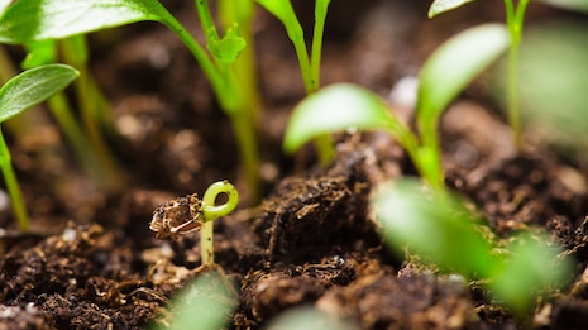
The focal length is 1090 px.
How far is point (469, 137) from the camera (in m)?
0.166
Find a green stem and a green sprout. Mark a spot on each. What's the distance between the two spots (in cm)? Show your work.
Green stem: pixel (514, 67), depth ≈ 14.4 cm
Green sprout: pixel (428, 105), depth ≈ 12.2 cm
Gap across the image ≈ 1.7 cm
Depth gap = 14.4 - 12.2 = 2.2 cm
Straight-line distance = sqrt(gap across the image^2 + depth gap^2) = sqrt(1.7^2 + 2.2^2) = 2.8 cm
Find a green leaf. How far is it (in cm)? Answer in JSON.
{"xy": [77, 9], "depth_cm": 12.1}
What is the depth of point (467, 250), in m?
0.116
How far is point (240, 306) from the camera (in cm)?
12.9
